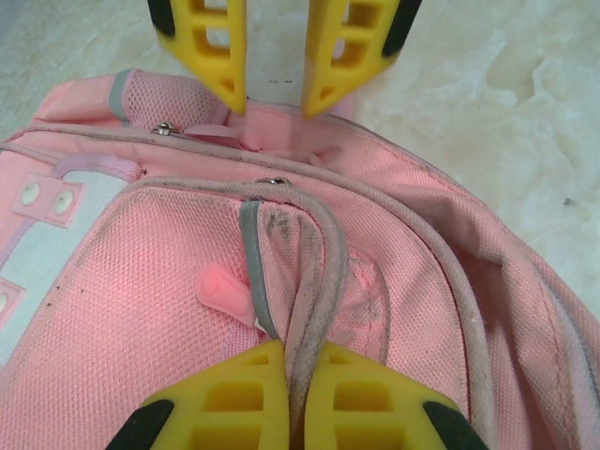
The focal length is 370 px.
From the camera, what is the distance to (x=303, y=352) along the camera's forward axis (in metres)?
0.082

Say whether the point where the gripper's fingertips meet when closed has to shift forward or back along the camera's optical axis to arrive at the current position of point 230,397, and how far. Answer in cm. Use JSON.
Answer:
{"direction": "back", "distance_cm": 2.1}

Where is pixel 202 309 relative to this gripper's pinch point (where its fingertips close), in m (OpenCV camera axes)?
(-0.029, -0.009, 0.021)

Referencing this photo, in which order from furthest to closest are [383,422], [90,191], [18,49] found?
1. [18,49]
2. [90,191]
3. [383,422]

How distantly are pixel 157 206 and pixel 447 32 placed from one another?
222 millimetres

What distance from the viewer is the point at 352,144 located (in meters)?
0.150

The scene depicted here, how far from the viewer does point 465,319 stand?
100mm

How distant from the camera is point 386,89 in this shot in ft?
0.774

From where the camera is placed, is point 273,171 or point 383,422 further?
point 273,171

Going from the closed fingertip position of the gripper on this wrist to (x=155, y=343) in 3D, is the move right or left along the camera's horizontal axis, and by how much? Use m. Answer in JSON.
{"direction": "left", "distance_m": 0.044}

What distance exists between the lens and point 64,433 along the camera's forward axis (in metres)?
0.111

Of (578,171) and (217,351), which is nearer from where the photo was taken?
(217,351)

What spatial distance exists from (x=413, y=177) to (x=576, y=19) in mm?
176

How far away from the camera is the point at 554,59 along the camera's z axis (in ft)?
0.668

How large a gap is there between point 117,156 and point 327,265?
6.15 inches

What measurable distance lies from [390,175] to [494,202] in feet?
0.250

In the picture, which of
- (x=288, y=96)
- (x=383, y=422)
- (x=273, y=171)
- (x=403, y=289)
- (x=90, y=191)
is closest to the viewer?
(x=383, y=422)

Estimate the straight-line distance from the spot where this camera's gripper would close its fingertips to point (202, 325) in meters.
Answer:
0.035

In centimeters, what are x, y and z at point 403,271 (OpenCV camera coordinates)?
(3.3, 1.3, 10.9)

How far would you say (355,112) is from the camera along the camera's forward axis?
23.6 cm

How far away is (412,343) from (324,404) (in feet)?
0.148

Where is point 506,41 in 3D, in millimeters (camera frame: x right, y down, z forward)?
(129, -113, 221)

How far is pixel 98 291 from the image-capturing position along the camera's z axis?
128 millimetres

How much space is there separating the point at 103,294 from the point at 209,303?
0.138 feet

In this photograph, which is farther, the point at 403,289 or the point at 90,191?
the point at 90,191

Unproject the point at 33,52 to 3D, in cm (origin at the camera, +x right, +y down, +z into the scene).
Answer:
(-34.1, -22.9, 47.7)

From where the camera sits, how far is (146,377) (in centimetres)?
11.2
